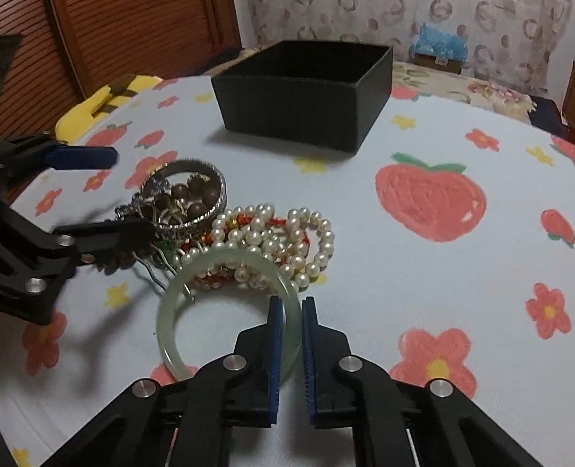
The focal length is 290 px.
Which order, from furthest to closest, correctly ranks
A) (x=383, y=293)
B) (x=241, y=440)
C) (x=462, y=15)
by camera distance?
(x=462, y=15) → (x=383, y=293) → (x=241, y=440)

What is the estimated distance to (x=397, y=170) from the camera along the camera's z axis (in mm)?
196

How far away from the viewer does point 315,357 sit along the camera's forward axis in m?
0.085

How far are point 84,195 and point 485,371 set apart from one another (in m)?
0.343

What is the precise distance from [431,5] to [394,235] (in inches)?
80.18

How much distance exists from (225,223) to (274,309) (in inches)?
2.74

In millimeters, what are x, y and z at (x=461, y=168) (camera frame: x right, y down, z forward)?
(132, -50, 190)

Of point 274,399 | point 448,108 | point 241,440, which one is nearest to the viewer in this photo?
point 274,399

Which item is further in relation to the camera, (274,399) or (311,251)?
(311,251)

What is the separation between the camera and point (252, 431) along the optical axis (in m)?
0.104

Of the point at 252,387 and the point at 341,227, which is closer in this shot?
the point at 252,387

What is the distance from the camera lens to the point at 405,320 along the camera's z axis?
0.418ft

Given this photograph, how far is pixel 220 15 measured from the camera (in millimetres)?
1082

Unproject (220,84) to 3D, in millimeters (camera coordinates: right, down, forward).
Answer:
(-56, -125, 218)

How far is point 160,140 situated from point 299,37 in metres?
2.107

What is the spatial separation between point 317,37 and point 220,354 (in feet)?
7.417

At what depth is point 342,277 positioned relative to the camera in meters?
0.148

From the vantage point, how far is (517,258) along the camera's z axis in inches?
5.31

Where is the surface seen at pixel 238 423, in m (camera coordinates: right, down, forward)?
(-0.013, 0.051, 0.065)

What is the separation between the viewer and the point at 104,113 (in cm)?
58.9

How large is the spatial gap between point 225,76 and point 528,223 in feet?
0.837

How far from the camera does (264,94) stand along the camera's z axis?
208 millimetres

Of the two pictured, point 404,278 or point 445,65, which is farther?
point 445,65
